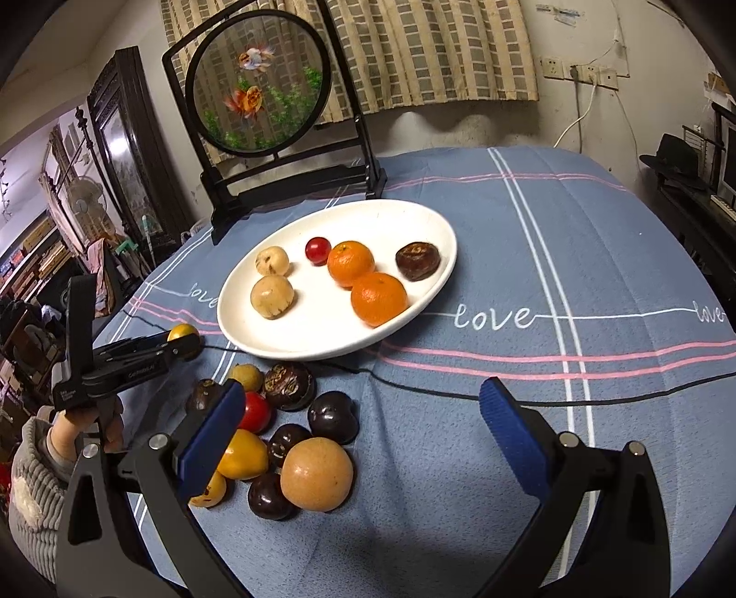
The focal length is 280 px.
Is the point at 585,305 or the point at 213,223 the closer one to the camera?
the point at 585,305

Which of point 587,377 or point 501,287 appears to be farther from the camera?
point 501,287

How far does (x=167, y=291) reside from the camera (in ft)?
1.337

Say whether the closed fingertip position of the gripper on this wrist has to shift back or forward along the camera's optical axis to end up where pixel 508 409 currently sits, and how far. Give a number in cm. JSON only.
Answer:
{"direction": "back", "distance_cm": 4.7}

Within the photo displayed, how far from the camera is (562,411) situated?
0.439 feet

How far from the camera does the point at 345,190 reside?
524mm

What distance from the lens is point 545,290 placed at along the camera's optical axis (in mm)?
206

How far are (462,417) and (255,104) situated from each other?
1.795ft

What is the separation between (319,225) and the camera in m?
0.376

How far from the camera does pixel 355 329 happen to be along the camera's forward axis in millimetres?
235

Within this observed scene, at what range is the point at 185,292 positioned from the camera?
39.5 cm

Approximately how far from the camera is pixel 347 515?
0.426ft

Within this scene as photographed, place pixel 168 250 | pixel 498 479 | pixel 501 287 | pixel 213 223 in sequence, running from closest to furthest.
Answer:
pixel 498 479, pixel 501 287, pixel 213 223, pixel 168 250

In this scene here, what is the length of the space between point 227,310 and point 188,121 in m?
0.454

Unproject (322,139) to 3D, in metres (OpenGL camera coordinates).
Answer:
(-0.175, 0.670, -1.033)

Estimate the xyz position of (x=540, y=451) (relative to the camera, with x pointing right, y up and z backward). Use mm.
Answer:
(50, -43, -60)

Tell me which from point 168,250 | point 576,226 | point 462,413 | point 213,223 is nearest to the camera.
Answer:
point 462,413

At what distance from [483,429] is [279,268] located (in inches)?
10.62

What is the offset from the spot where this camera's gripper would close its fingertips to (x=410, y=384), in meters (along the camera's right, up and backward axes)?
(0.031, -0.023, -0.063)

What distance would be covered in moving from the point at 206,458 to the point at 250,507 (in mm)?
101

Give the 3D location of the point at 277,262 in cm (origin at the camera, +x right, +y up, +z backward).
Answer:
(-10.2, 4.4, -31.8)

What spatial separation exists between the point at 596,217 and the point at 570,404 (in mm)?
253

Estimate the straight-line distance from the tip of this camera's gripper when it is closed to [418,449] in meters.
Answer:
0.066

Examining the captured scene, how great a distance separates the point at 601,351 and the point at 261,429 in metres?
0.255

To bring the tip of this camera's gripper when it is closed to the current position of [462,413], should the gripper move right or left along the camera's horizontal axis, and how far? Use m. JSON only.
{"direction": "right", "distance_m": 0.061}

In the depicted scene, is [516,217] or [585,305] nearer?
[585,305]

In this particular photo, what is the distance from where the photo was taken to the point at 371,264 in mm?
266
